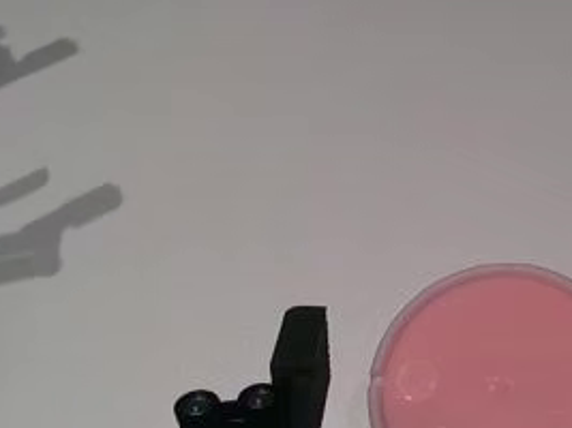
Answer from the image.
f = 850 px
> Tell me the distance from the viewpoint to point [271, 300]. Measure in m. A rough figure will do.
0.28 meters
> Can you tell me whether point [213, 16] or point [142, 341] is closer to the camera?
Point [142, 341]
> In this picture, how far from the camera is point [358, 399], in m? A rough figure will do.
0.25 meters
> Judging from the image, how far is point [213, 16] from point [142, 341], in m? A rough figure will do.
0.14 meters
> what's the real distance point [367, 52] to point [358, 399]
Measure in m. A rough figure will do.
0.13 meters
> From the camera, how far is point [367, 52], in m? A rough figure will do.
0.32 meters
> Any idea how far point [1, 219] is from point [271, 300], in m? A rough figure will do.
0.11 meters
